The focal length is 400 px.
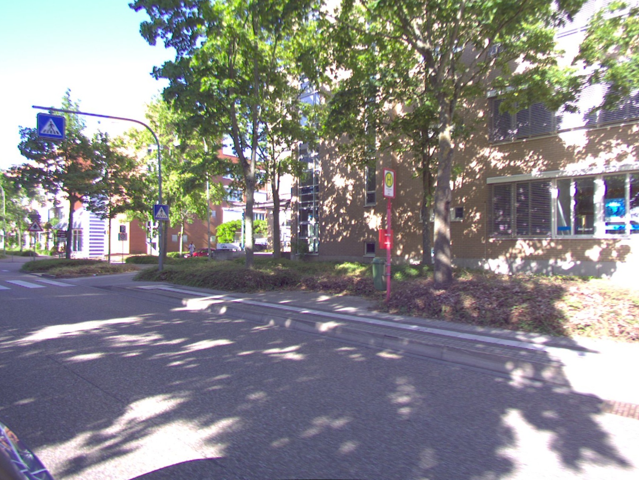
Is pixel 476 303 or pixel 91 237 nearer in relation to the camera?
pixel 476 303

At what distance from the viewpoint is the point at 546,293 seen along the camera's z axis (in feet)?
22.5

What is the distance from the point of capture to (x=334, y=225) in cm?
2261

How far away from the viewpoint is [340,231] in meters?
22.3

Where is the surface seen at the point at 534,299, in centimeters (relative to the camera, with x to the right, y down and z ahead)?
(374, 99, 688)

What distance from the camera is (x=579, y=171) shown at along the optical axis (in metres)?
15.0

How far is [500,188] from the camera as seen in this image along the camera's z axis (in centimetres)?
1683

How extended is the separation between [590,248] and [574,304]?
10.3 metres

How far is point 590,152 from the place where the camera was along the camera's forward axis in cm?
1488

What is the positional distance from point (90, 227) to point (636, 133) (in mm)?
49533

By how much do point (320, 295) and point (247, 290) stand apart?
7.99 ft

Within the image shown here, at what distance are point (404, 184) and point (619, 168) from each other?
879cm

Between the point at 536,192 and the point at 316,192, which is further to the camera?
the point at 316,192

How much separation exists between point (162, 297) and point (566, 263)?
14578 mm

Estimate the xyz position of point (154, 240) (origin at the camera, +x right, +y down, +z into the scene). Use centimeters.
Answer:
(-2138, 4, 5195)

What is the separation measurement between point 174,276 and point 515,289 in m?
11.8

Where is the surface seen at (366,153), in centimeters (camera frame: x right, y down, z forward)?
(211, -382, 1800)

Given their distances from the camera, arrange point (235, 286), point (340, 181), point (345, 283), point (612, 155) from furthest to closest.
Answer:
point (340, 181) → point (612, 155) → point (235, 286) → point (345, 283)

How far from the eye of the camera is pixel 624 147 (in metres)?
14.2

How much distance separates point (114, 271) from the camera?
65.3 ft

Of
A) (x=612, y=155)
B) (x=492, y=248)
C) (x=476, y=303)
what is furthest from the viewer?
(x=492, y=248)

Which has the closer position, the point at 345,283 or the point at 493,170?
the point at 345,283

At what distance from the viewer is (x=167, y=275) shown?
15.2 metres
